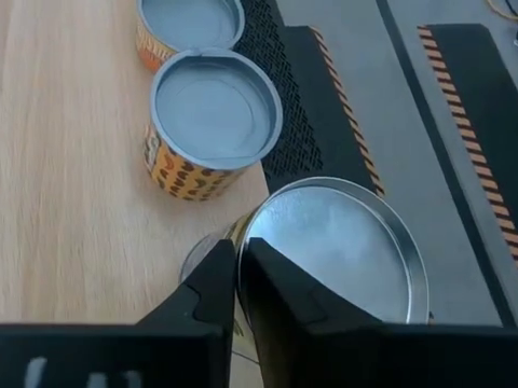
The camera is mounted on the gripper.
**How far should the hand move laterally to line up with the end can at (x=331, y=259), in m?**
right 0.028

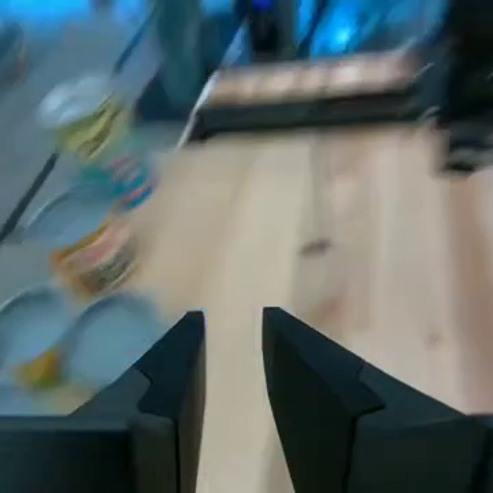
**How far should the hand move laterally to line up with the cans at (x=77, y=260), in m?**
left 0.090

